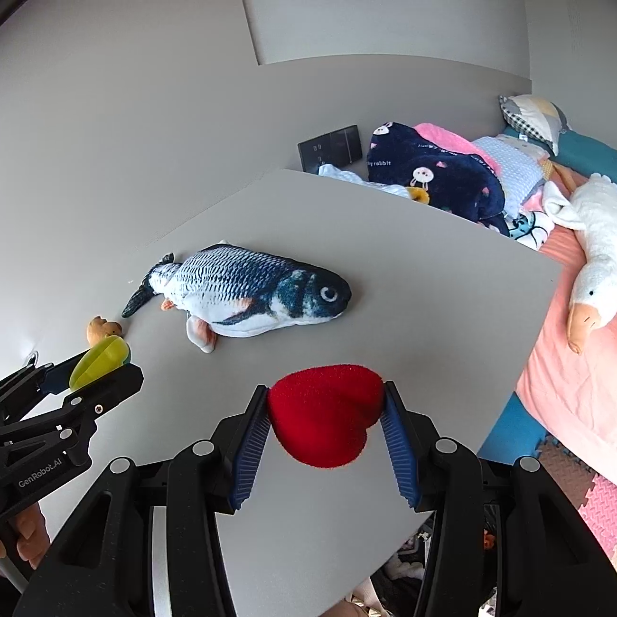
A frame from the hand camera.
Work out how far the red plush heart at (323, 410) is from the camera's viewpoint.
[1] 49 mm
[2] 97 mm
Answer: 2
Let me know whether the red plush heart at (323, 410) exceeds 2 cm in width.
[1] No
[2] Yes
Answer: 2
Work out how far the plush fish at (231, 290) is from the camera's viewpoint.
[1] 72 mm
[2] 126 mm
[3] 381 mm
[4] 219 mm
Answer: 4
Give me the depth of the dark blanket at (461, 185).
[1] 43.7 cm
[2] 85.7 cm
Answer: 1
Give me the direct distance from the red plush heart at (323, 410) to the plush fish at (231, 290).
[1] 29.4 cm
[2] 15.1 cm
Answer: 2
